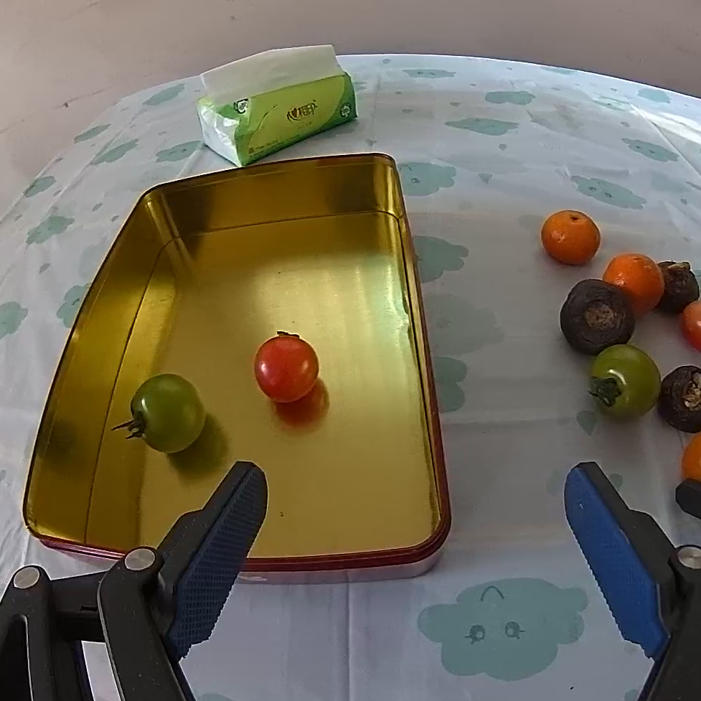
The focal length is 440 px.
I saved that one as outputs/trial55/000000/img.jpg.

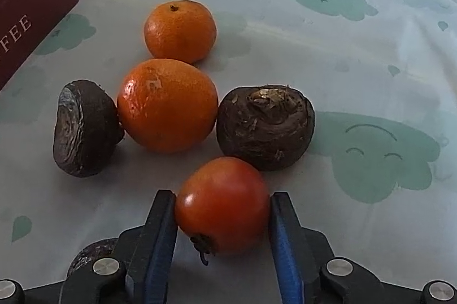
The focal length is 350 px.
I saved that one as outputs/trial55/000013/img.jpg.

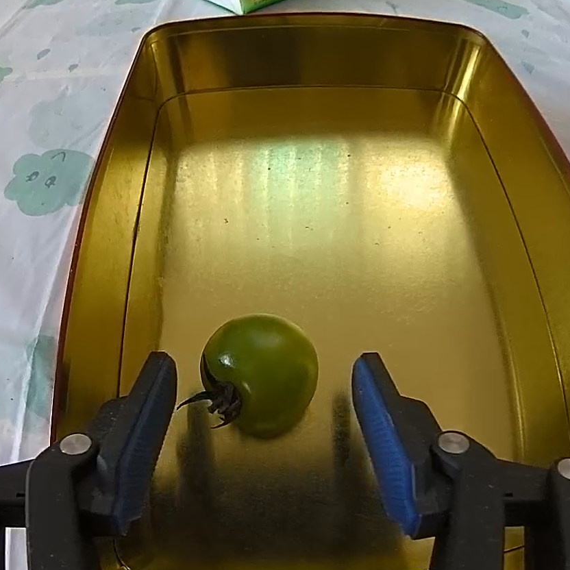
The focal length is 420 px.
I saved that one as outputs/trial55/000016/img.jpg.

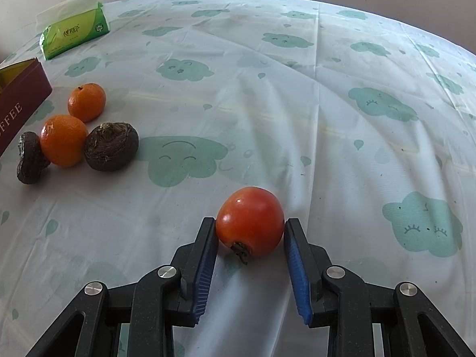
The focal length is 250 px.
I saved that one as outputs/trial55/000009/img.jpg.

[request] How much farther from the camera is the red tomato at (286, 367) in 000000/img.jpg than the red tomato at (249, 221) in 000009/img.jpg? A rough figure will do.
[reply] 9 cm
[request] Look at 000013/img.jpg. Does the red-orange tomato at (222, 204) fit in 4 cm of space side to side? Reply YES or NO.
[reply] YES
